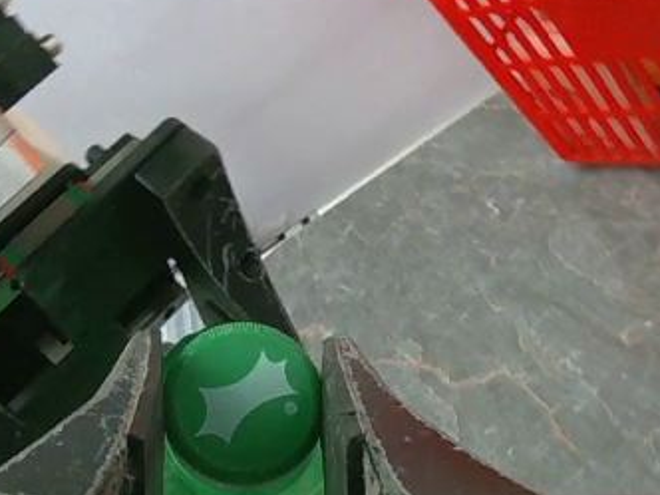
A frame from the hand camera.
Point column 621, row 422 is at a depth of 44.5 cm.
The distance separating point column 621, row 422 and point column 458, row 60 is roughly 42.7 cm.
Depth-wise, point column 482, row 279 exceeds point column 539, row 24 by 10.2 cm.
